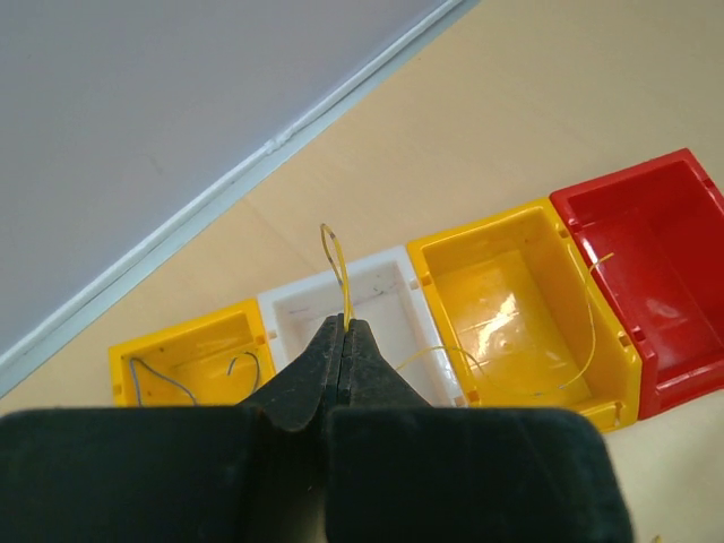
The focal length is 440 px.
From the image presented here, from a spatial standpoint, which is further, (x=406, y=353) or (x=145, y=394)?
(x=406, y=353)

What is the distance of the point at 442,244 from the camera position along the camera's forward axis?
1.126ft

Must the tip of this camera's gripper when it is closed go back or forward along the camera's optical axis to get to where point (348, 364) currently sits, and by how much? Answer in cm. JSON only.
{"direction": "back", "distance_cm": 4.8}

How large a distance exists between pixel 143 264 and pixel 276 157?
17.7 cm

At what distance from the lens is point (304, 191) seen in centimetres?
45.6

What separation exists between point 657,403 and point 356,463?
14.54 inches

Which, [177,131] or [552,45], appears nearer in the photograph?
[177,131]

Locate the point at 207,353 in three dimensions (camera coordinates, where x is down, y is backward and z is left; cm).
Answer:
(6.7, -39.0, 13.9)

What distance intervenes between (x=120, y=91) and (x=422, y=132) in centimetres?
28.3

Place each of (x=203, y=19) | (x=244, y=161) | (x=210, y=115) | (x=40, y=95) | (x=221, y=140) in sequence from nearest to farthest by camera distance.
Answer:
(x=40, y=95) < (x=203, y=19) < (x=210, y=115) < (x=221, y=140) < (x=244, y=161)

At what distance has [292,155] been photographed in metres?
0.477

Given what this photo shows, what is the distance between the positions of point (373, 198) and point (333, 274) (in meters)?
0.137

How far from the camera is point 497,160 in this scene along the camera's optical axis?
451 millimetres

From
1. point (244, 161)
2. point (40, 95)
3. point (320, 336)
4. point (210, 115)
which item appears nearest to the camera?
point (320, 336)

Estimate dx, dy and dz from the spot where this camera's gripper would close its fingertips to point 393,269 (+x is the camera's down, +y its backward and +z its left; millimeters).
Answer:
(-23, -206, -28)

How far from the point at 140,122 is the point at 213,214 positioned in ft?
0.403

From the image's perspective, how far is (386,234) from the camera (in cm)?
43.2

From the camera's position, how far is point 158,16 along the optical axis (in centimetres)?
30.8

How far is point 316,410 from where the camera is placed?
0.244 feet

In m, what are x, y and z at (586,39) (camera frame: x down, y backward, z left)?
(-0.270, -0.494, -0.250)

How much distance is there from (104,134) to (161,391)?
21.1 centimetres

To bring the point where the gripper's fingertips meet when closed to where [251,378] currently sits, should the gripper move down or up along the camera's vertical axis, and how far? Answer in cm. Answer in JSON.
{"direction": "down", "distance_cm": 7.3}

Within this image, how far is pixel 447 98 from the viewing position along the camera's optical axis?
48.2 cm

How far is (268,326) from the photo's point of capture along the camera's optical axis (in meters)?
0.328

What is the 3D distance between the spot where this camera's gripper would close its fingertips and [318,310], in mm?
239

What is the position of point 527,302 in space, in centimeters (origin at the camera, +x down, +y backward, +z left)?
(2.2, -39.4, -14.5)

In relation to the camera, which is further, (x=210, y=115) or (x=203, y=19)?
(x=210, y=115)
